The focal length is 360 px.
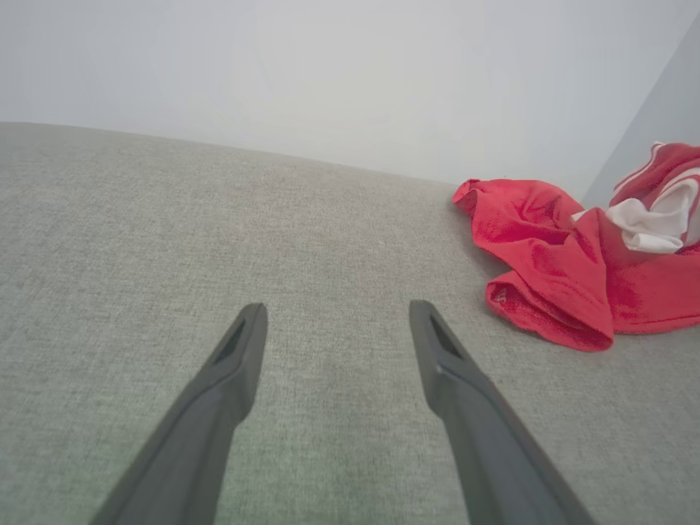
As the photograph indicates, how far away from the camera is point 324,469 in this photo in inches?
5.41

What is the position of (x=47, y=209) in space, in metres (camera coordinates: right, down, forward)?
(-0.195, -0.034, 0.220)

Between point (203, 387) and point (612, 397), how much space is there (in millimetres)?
207

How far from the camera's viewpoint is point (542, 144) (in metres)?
0.589

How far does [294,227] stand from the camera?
243 mm

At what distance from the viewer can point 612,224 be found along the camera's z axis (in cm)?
22.1

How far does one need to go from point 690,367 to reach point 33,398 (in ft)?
1.127

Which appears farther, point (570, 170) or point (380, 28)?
point (570, 170)

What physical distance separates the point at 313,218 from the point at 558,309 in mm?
165

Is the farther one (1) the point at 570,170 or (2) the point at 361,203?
(1) the point at 570,170

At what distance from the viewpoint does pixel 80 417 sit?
13.3cm

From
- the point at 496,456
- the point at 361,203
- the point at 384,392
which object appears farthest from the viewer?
the point at 361,203

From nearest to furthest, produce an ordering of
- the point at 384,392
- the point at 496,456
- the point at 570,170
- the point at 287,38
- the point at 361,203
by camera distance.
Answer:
the point at 496,456, the point at 384,392, the point at 361,203, the point at 287,38, the point at 570,170

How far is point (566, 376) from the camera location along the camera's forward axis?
191 mm

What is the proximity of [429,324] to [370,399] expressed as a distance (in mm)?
83

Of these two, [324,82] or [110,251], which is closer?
[110,251]

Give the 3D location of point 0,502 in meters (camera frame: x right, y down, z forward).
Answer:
(-0.116, 0.080, 0.110)

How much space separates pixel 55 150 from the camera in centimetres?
28.5

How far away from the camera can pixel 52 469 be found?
120 millimetres

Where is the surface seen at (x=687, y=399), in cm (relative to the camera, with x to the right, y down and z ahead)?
(19.0, 7.7, 19.8)

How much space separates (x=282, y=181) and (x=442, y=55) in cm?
35.3

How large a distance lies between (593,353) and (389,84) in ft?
1.442

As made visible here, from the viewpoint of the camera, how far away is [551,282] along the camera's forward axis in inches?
8.30
